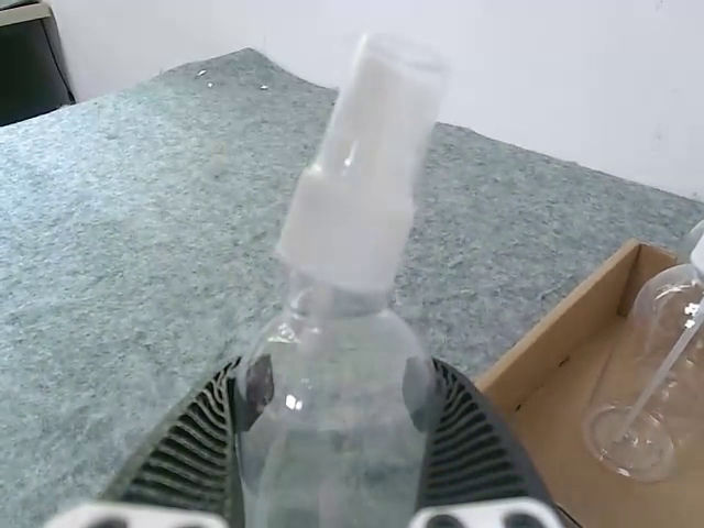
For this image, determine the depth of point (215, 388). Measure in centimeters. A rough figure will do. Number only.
11
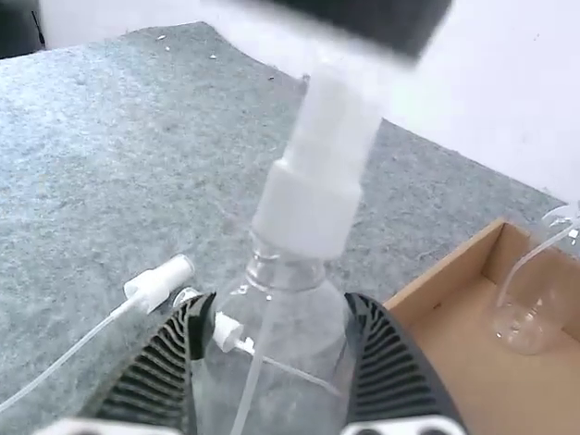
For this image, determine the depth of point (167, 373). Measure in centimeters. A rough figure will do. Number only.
9
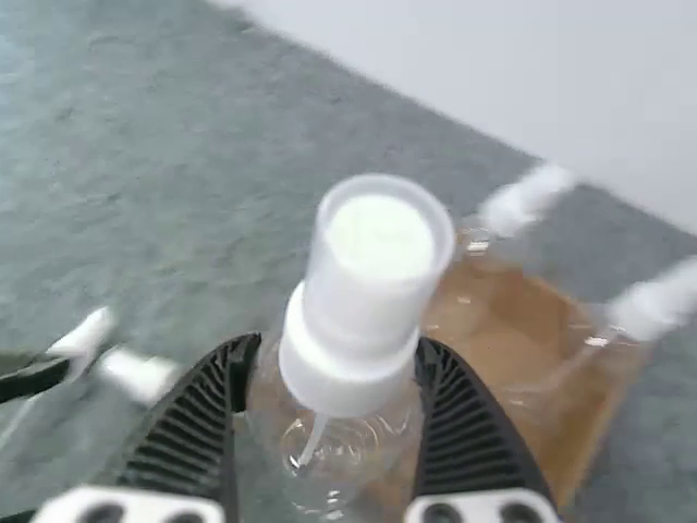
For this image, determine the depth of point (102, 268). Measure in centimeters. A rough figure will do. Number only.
38
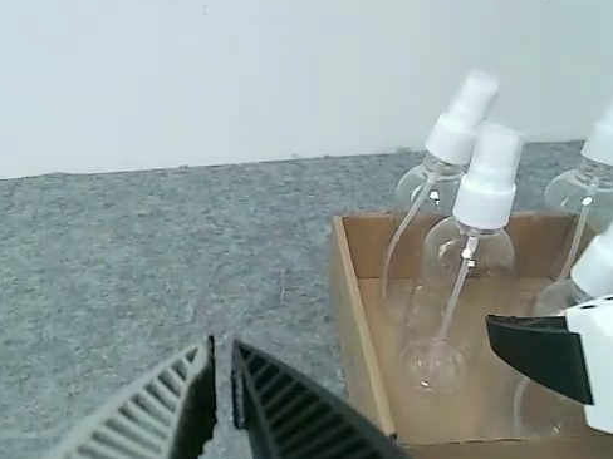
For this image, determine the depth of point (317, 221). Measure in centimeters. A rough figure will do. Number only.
47
